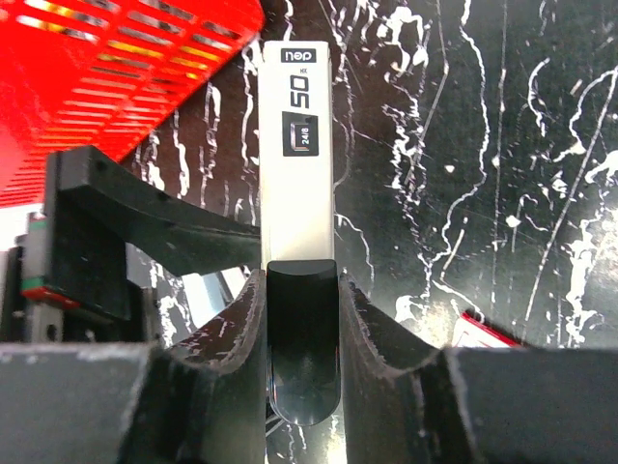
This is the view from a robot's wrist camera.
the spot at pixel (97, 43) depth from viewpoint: 24.3 cm.
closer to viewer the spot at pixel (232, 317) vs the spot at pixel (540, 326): The spot at pixel (232, 317).
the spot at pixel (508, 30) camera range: 20.9 cm.
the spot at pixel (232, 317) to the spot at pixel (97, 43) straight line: 23.8 cm.
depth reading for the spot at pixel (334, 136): 28.3 cm.
